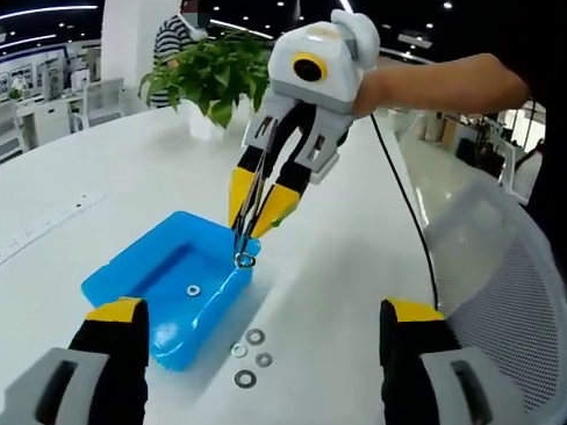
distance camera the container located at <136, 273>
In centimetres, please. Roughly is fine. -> 24
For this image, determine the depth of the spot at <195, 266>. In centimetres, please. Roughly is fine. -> 29
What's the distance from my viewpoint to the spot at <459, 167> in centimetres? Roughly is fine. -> 378
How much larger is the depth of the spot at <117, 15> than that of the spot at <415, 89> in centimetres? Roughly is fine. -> 160
